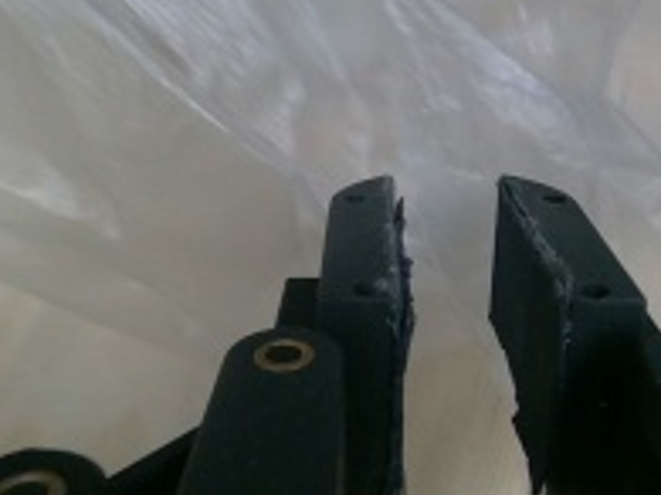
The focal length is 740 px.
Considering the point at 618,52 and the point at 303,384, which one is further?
the point at 618,52

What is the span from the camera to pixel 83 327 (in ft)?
0.537

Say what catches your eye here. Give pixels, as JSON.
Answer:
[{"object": "film", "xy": [174, 42]}]

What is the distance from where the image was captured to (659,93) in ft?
0.536

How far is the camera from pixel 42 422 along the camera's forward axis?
161 millimetres

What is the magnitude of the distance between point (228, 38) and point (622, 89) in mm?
92

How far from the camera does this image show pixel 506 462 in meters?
0.153

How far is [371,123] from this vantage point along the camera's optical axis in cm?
16.4

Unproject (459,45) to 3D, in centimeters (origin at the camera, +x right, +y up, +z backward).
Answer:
(3.0, 4.6, -16.4)

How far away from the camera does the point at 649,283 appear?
158 mm

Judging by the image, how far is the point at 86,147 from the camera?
0.167 meters

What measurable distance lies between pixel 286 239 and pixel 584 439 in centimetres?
9.3

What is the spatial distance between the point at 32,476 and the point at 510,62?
0.133 metres

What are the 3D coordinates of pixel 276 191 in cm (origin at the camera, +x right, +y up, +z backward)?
(-1.2, 1.2, -16.2)

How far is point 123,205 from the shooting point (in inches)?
6.49

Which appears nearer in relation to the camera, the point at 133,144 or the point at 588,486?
the point at 588,486
